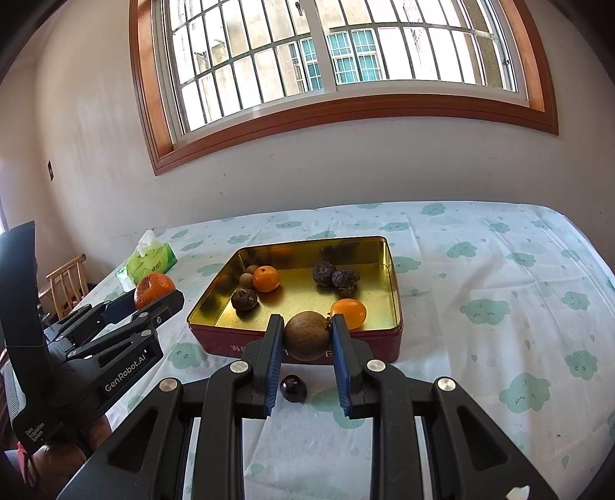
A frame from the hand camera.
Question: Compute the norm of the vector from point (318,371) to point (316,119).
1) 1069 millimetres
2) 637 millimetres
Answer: 2) 637 millimetres

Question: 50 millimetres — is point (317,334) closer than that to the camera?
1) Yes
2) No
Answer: 2) No

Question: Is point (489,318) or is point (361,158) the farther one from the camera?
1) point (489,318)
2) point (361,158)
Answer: 2) point (361,158)

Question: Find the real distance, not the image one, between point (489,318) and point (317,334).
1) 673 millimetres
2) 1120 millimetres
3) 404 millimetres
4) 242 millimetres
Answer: 4) 242 millimetres

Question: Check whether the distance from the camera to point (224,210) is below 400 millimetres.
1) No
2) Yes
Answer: 1) No

